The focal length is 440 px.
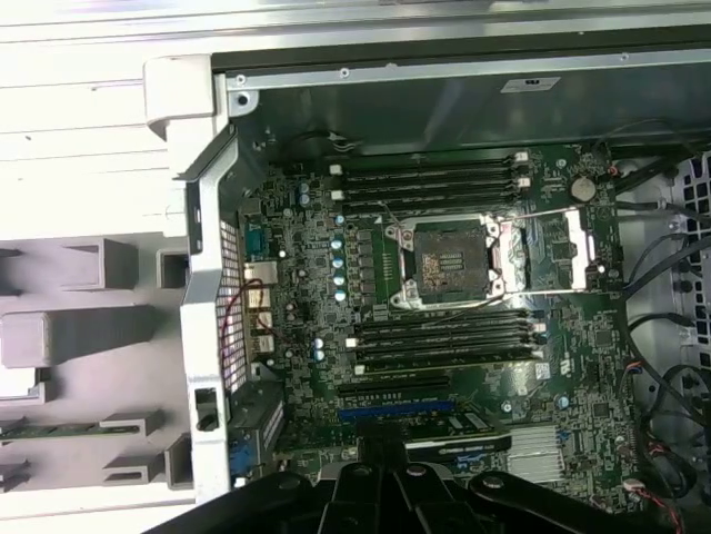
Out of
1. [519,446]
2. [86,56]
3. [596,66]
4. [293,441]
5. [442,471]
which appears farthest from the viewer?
[86,56]

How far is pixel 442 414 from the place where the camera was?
332mm

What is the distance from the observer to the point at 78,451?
360 mm

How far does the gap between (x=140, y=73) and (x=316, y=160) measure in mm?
175

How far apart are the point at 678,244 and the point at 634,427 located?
161mm

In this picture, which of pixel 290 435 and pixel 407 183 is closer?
pixel 290 435

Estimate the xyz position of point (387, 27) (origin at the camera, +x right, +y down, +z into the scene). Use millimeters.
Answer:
(30, -217, 386)

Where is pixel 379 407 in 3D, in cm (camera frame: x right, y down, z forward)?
(2.1, 10.7, 35.3)

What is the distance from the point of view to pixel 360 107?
0.836ft

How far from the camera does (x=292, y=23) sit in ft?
1.26

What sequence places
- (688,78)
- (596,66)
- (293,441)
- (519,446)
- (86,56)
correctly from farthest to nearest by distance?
(86,56) > (519,446) > (293,441) > (688,78) > (596,66)

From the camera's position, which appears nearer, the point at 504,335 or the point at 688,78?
the point at 688,78

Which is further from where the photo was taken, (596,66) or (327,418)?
(327,418)

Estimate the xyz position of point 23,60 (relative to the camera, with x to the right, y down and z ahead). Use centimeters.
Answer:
(-28.6, -18.4, 37.7)

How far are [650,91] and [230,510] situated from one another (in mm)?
311

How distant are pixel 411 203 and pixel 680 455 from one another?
0.30 meters

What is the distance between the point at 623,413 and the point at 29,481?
0.49 m

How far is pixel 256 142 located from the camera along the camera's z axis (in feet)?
0.89

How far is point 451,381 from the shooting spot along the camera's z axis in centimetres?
35.6

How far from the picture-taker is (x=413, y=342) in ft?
1.17

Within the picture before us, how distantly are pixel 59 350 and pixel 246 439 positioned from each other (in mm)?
112

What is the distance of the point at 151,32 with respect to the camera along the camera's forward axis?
38.0 cm

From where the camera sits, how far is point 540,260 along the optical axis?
36.2 centimetres
